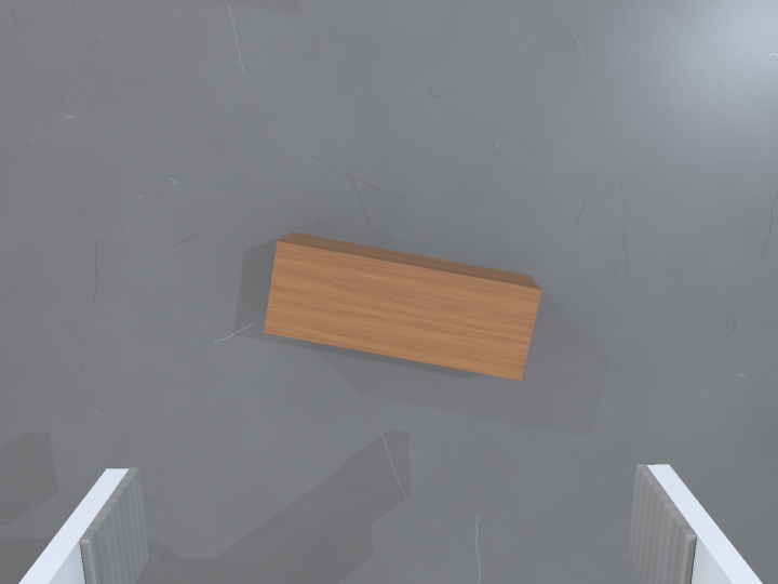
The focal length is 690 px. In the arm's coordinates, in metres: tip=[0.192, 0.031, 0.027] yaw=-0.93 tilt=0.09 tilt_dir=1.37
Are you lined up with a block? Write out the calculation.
Block: pixel (402, 305)
Spot straight below the gripper: (404, 371)
Offset right in the picture ≈ 0.001 m
Offset up in the picture ≈ 0.028 m
Picture right, in the arm's axes = (cos(yaw), sin(yaw)) = (cos(-0.93), sin(-0.93)) = (0.598, -0.802)
Picture up, in the arm's axes = (-sin(yaw), cos(yaw)) = (0.802, 0.598)
Move = offset right × picture right + offset up × picture up = 0.001 × (0.598, -0.802) + 0.028 × (0.802, 0.598) = (0.023, 0.016) m
New position = tip + move = (0.192, 0.031) + (0.023, 0.016) = (0.215, 0.047) m
Length of the move = √(0.023² + 0.016²) = 0.028 m
Lined up (within 0.02 m)? 0.028 ≥ 0.02, so no
